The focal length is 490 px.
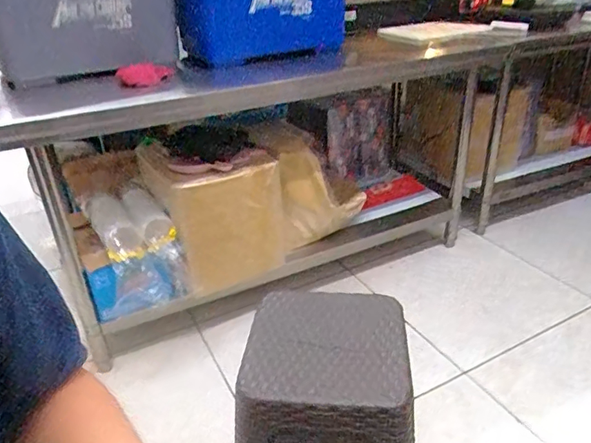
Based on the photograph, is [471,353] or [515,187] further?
[515,187]

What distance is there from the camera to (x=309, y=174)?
59.63 inches

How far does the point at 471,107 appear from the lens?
1879 mm

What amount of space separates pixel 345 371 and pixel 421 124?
147.5 cm

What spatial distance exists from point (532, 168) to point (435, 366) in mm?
1200

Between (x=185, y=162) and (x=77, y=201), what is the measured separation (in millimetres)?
450

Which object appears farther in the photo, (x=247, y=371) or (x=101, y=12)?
(x=101, y=12)

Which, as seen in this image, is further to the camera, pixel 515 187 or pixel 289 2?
pixel 515 187

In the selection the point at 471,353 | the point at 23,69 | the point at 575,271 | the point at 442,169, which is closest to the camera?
the point at 23,69

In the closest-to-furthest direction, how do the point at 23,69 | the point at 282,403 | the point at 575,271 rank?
the point at 282,403
the point at 23,69
the point at 575,271

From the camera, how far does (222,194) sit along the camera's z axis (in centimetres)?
144.1

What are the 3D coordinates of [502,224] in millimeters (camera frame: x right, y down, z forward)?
(900, 13, 2133)

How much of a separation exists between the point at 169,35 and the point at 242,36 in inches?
8.78

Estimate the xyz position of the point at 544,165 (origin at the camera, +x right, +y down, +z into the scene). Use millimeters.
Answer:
(1116, -253, 2199)

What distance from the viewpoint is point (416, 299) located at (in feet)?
5.567

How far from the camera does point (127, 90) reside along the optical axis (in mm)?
1296

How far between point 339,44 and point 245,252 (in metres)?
0.713

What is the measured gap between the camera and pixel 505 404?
4.339 feet

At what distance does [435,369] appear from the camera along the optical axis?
4.607ft

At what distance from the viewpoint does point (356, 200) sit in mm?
1750

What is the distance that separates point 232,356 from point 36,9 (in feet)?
3.728

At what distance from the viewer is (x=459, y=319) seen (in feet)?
5.116

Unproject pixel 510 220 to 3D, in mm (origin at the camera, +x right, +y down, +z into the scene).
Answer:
(960, -4, 2186)
